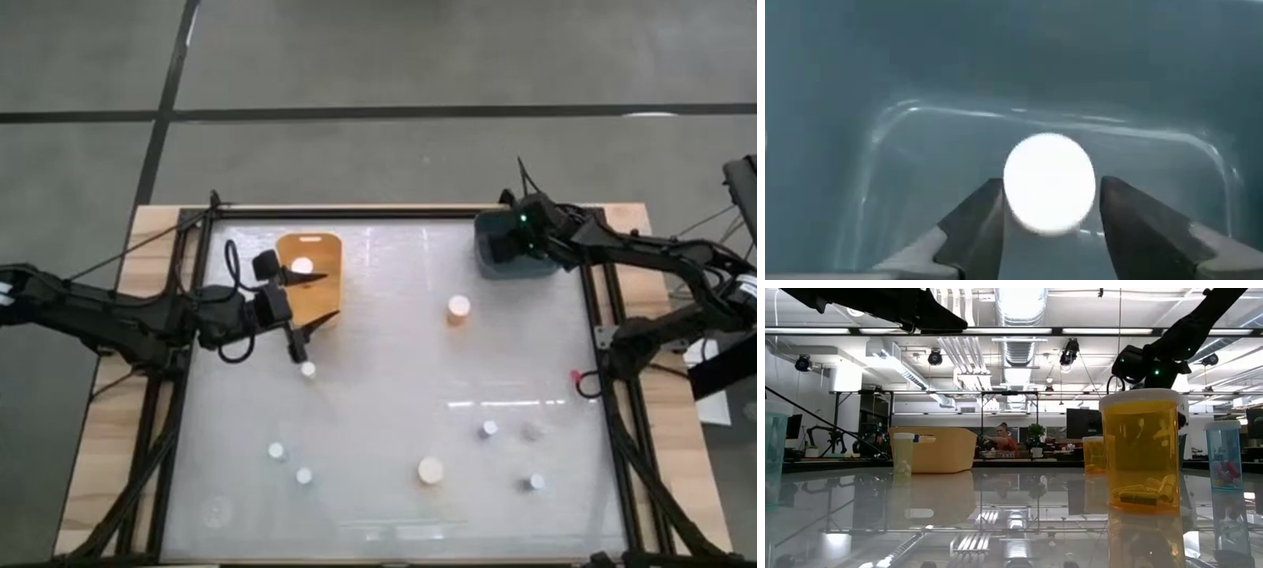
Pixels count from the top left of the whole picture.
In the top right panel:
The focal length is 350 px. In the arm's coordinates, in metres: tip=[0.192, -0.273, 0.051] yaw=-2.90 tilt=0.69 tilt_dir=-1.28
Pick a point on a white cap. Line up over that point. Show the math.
White cap: pixel (1049, 183)
Going straight down, the gripper lands at: (1060, 195)
Offset right in the picture ~ -0.004 m
Offset up in the picture ~ 0.002 m
Picture right, in the arm's axes = (cos(yaw), sin(yaw)) = (cos(-2.90), sin(-2.90)) = (-0.971, -0.239)
Picture up, in the arm's axes = (-sin(yaw), cos(yaw)) = (0.239, -0.971)
Move = offset right * picture right + offset up * picture up = -0.004 * (-0.971, -0.239) + 0.002 * (0.239, -0.971) = (0.004, -0.001) m
Goal = tip + move = (0.192, -0.273) + (0.004, -0.001) = (0.196, -0.274) m
Length of the move = sqrt(0.004**2 + (-0.001)**2) = 0.004 m
Lined up before the move (within 0.02 m)? 0.004 < 0.02, so yes
